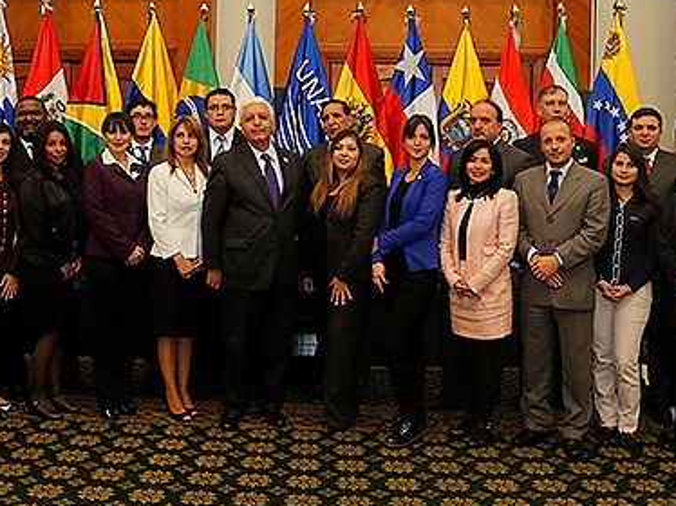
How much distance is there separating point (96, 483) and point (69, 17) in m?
4.65

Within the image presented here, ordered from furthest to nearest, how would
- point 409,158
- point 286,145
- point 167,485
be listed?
point 286,145 → point 409,158 → point 167,485

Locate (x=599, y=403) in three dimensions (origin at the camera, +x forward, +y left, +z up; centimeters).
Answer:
(437, -113, -65)

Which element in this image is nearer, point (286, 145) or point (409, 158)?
point (409, 158)

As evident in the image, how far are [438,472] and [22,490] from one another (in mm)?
1555

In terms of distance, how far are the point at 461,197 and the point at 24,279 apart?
1.97 m

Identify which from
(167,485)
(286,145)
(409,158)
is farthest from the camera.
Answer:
(286,145)

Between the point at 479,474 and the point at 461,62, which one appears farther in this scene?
the point at 461,62

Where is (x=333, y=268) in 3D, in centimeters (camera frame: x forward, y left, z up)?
(443, 2, -7)

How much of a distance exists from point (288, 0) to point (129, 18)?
1.22 meters

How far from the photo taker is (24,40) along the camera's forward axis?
7403 mm

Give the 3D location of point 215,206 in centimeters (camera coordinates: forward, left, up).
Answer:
(437, 54, 20)

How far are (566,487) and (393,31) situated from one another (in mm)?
4295

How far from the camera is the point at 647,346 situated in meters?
4.81

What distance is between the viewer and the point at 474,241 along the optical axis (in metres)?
4.21

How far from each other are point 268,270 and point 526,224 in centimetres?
114

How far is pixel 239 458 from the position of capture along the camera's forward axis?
4059 millimetres

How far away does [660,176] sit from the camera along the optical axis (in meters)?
4.64

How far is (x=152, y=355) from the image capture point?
5.02 meters

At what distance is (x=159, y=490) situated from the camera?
3.66 metres

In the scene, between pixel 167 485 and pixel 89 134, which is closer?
pixel 167 485

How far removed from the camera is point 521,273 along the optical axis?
4409 millimetres

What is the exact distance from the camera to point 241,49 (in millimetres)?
6681
